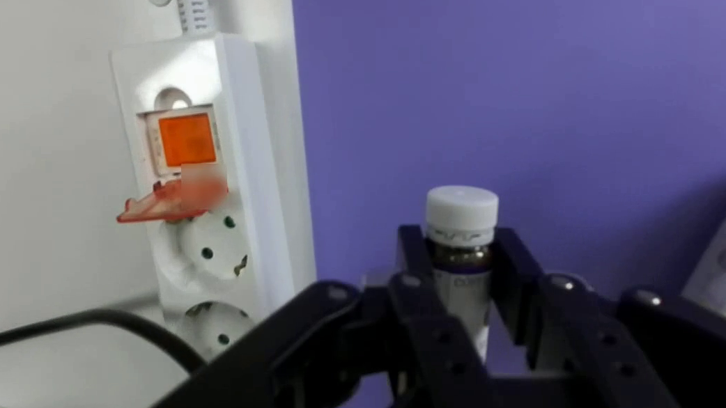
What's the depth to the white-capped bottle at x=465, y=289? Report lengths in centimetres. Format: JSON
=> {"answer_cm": 15.8}
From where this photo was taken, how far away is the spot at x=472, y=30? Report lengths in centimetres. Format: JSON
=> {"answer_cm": 21.7}
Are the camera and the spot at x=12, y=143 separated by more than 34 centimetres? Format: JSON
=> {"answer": false}
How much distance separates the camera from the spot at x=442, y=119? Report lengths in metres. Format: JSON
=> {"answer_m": 0.227}
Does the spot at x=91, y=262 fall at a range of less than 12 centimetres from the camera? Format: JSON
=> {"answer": false}
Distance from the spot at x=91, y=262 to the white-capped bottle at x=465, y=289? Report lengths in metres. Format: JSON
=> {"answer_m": 0.202}
